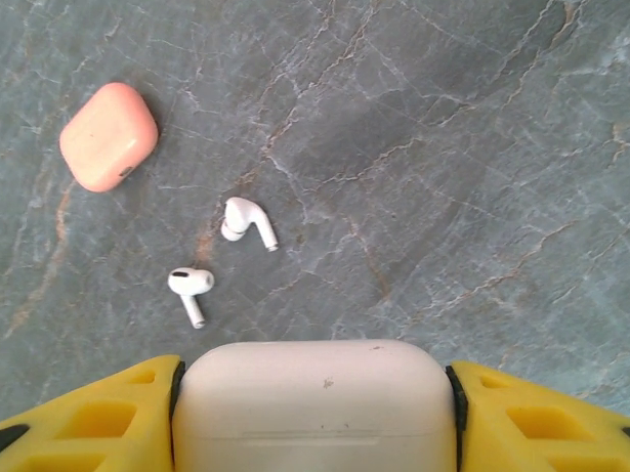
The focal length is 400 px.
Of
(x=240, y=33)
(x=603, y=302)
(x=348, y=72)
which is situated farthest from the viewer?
(x=240, y=33)

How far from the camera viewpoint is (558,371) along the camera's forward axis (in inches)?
6.20

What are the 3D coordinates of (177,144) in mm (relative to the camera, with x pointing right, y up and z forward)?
(-76, 51, 222)

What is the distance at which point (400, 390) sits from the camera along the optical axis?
7.2 cm

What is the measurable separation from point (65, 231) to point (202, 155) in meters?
0.117

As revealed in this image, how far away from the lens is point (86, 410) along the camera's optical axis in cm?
7.1

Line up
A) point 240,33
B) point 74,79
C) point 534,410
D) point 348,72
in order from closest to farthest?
point 534,410 < point 348,72 < point 240,33 < point 74,79

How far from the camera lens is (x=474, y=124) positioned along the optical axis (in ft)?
0.540

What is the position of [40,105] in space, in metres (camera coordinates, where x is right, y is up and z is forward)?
(-0.180, 0.085, 0.263)

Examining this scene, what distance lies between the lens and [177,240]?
0.740ft

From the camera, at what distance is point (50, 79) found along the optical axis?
25.8cm

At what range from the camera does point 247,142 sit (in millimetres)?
206

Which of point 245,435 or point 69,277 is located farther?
point 69,277

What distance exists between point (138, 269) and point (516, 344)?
7.98 inches

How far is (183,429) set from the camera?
74 mm

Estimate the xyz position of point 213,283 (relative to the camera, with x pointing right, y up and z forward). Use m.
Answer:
(-0.054, -0.025, 0.216)

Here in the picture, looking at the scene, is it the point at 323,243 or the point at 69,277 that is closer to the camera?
the point at 323,243

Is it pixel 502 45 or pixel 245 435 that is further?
pixel 502 45

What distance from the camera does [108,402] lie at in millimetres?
71

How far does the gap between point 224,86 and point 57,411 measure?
17.7cm

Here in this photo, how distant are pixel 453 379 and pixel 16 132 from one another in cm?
31.5

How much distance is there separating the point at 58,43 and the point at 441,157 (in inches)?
9.77

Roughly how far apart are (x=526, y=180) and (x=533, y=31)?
5.9cm
